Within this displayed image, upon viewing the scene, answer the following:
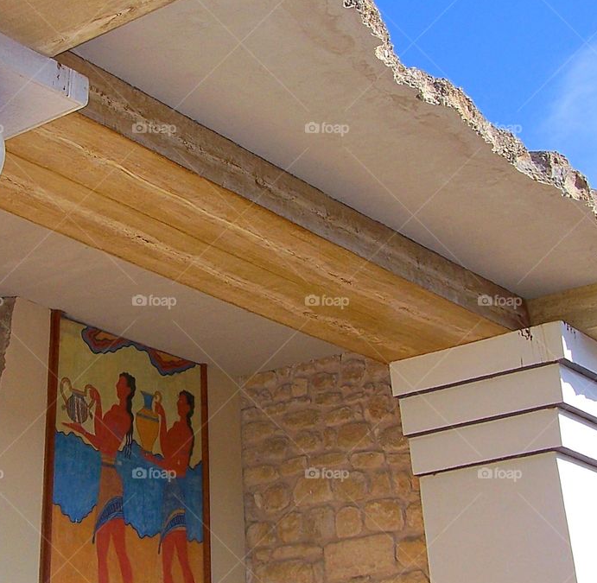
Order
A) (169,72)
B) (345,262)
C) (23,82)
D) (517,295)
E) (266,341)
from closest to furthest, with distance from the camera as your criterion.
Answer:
1. (23,82)
2. (169,72)
3. (345,262)
4. (517,295)
5. (266,341)

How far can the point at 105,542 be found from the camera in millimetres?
4861

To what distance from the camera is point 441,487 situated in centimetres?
443

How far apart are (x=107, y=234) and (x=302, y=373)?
2476 mm

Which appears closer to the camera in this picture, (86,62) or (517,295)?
(86,62)

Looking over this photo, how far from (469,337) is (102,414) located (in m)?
1.83

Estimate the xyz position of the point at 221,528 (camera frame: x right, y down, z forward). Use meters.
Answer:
(-0.41, 1.25, 5.53)

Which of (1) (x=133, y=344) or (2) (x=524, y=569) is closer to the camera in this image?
(2) (x=524, y=569)

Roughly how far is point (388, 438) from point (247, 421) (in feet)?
3.01

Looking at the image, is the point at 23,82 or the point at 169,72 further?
the point at 169,72

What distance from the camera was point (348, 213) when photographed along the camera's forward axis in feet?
12.6

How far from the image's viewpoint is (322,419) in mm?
5581

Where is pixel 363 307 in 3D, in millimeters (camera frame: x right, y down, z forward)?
(261, 66, 4186)

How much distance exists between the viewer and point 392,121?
332 cm

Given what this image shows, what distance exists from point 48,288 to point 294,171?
1.67 m

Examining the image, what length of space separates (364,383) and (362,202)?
187cm

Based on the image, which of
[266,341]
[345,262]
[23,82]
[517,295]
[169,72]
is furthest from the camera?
[266,341]

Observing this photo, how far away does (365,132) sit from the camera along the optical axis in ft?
11.1

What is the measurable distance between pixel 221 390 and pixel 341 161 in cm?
258

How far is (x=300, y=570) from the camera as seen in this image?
540 centimetres

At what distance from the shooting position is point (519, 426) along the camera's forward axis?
4312 mm

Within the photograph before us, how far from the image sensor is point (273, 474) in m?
5.67

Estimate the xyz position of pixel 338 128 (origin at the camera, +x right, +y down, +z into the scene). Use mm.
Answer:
(128, -527, 3346)
